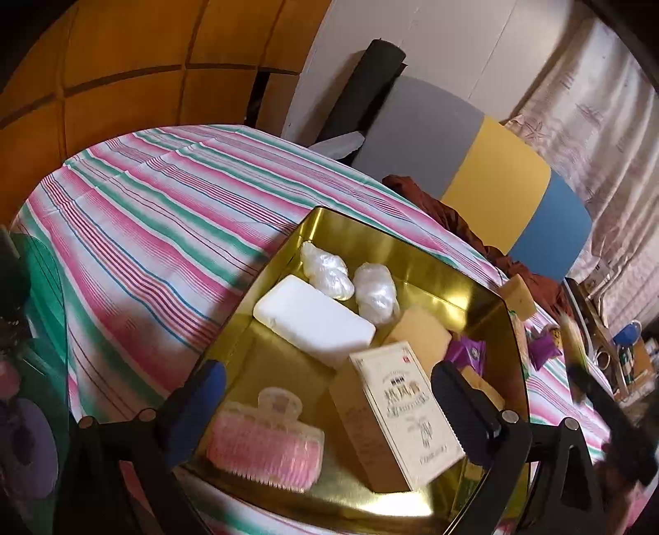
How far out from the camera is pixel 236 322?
0.542 feet

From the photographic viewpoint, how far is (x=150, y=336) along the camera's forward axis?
0.542ft

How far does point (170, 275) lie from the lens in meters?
0.209

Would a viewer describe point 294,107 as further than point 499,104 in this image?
Yes

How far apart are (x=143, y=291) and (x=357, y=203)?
345 millimetres

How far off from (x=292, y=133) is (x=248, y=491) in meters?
1.487

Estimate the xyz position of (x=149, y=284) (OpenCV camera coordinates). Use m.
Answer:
(-0.165, -0.002, 0.192)

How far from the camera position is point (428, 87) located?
2.299ft

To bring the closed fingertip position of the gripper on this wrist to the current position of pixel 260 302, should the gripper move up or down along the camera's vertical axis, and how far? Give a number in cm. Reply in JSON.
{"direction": "up", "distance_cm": 2.3}

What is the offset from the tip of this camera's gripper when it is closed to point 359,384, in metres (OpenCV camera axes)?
(0.020, 0.025, 0.016)

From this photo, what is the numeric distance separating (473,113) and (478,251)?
65.9 cm

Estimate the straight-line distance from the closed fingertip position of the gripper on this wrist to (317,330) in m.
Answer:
0.073

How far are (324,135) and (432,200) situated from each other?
0.681 m

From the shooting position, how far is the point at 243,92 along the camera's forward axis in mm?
726

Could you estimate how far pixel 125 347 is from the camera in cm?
14.9

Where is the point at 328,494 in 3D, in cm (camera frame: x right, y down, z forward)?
(0.1, 14.4, 13.2)

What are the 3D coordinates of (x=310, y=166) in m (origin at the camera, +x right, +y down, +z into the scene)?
(-0.032, -0.238, 0.455)

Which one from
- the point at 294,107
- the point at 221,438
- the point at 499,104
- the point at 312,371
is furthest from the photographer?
the point at 294,107

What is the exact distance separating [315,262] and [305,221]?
0.046 meters

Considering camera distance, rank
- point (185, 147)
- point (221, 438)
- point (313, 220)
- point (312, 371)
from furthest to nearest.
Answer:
point (185, 147)
point (313, 220)
point (312, 371)
point (221, 438)

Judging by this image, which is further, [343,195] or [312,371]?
[343,195]

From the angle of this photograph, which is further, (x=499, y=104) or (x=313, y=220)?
(x=499, y=104)

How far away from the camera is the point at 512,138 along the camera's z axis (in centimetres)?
67.0

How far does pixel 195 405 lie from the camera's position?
0.075 meters

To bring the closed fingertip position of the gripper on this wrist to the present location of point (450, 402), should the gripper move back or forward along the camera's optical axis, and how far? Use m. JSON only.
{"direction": "back", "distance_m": 0.045}

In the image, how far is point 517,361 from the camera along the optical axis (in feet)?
0.696

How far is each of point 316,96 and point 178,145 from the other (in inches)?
39.10
